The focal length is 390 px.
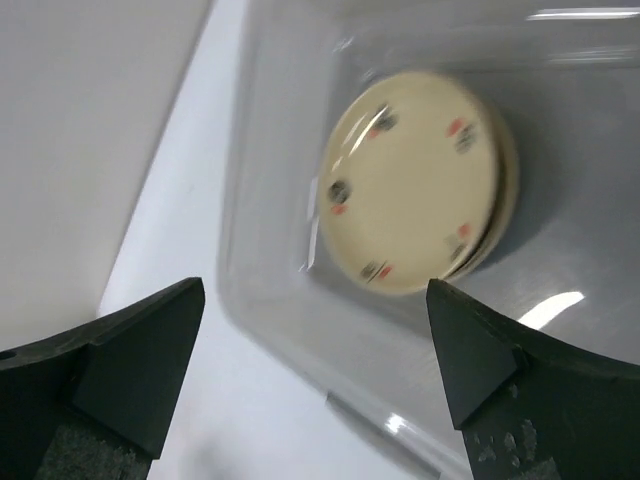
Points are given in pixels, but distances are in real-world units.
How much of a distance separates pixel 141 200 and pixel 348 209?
56.9cm

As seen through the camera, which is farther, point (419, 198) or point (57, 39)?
point (57, 39)

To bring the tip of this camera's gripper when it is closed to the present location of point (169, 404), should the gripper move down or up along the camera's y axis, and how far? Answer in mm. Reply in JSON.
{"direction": "down", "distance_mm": 32}

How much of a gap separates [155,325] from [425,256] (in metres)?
0.199

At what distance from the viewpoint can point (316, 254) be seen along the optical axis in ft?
1.337

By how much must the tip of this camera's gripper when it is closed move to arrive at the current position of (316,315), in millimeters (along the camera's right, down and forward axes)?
(-6, 58, 238)

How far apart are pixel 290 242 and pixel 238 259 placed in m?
0.067

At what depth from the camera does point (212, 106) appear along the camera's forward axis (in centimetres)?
55.0

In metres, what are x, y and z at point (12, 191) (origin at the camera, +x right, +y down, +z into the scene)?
(-0.508, -0.073, 0.623)

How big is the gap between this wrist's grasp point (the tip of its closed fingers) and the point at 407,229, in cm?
14.8

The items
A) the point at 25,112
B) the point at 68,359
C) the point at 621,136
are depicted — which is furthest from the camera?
the point at 25,112

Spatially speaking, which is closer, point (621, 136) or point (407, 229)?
point (621, 136)

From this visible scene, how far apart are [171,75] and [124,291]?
469 mm

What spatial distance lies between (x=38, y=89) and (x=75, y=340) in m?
0.601

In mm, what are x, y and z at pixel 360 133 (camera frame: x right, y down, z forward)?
(25, -81, 307)

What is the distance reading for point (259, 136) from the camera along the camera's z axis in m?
0.363

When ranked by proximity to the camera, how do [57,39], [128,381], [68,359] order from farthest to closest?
[57,39], [128,381], [68,359]

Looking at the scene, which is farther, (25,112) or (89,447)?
(25,112)

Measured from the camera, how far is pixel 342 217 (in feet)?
1.061

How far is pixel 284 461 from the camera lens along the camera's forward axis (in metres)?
0.457

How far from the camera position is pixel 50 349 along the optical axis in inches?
3.13

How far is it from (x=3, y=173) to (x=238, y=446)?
21.16 inches

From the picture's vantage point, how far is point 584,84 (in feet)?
0.775

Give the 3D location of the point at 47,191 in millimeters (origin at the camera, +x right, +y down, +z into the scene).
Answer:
(-475, -77, 655)

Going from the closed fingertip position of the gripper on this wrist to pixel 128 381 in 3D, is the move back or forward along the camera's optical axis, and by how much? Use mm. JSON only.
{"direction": "back", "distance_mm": 54}

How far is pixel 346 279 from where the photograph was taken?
0.379 metres

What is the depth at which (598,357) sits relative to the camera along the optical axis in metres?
0.076
